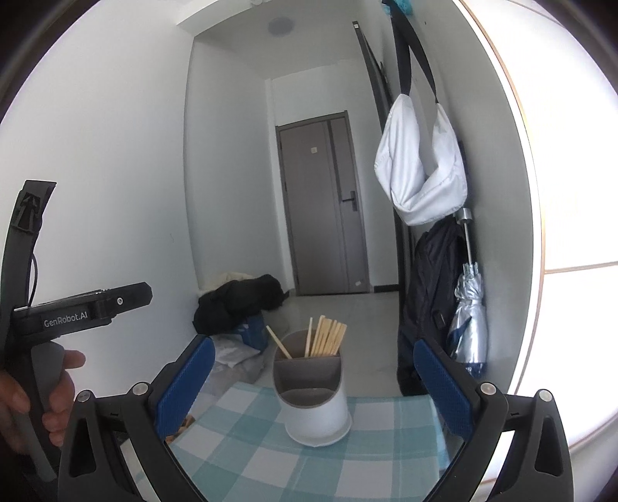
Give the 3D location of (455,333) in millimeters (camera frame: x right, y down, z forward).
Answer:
(257, 121, 376)

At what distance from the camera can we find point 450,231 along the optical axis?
439mm

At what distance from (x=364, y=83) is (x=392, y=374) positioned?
280.4 cm

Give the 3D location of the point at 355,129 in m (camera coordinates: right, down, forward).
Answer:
(0.422, -1.487, 2.220)

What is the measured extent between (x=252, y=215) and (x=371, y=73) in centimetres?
153.6

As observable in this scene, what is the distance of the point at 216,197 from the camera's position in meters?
1.575

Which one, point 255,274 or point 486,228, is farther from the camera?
point 255,274

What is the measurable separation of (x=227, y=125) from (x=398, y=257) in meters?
1.739

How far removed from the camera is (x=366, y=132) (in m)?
2.196

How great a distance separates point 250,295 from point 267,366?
443mm

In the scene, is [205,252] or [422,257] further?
[205,252]

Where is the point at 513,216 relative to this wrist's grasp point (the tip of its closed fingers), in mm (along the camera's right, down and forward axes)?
(287, -112, 124)

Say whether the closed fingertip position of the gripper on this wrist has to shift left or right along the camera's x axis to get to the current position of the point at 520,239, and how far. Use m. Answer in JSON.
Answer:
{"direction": "right", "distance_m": 0.287}

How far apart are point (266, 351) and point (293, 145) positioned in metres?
2.169

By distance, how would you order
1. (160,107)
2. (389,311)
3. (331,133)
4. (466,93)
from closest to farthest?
(466,93), (160,107), (389,311), (331,133)

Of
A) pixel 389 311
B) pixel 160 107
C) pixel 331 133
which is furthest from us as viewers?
pixel 331 133

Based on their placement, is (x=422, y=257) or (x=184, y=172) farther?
(x=184, y=172)

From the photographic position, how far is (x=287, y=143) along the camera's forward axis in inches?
96.56

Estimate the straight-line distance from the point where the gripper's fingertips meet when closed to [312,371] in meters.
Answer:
0.258

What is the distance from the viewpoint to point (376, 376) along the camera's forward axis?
1.099 metres

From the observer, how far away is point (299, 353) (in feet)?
1.259

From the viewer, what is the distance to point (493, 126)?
9.52 inches

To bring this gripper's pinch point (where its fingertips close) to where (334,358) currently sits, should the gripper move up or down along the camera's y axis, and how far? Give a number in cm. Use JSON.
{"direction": "down", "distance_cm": 10.2}

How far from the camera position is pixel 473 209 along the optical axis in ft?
1.326

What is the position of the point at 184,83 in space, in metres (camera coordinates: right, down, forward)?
(-0.892, -1.251, 1.057)

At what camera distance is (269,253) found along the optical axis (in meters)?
2.363

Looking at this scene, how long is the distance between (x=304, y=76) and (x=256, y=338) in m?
2.896
